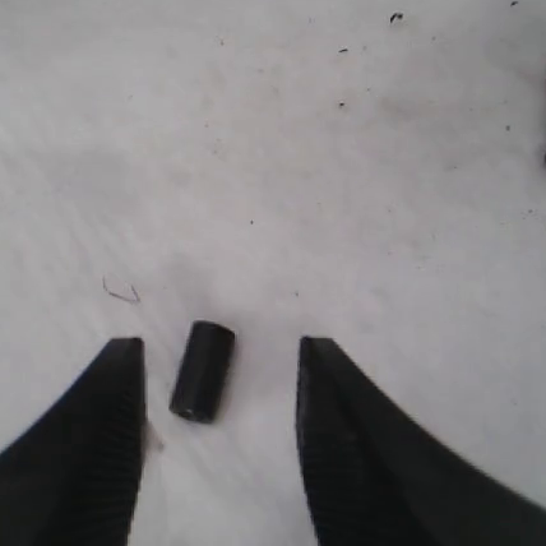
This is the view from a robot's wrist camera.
Length of the sleeve at (203, 371)? Round it. Tell me briefly.
Answer:
Around 0.04 m long.
Width of the sleeve at (203, 371) please. Round it. Tell me briefly.
Answer:
Just about 0.02 m.
